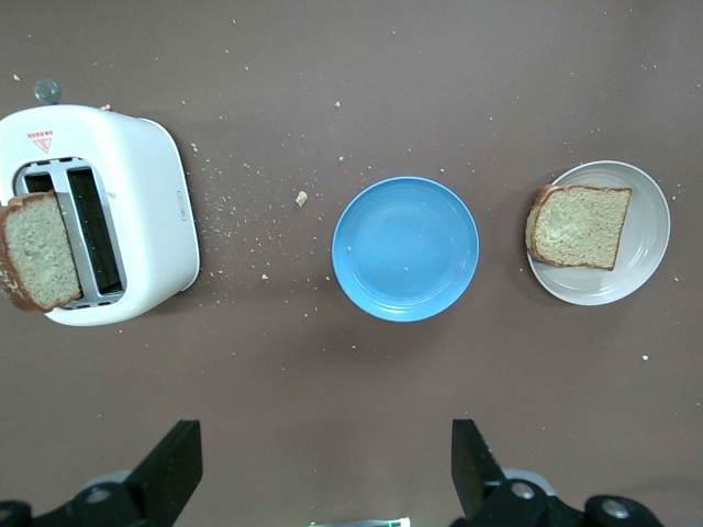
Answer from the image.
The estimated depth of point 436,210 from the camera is 575 millimeters.
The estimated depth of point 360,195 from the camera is 552 millimeters.
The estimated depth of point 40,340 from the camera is 613 millimeters.
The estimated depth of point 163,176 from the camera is 492 millimeters.
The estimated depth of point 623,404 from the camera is 650 millimeters.
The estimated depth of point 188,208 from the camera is 554 millimeters.
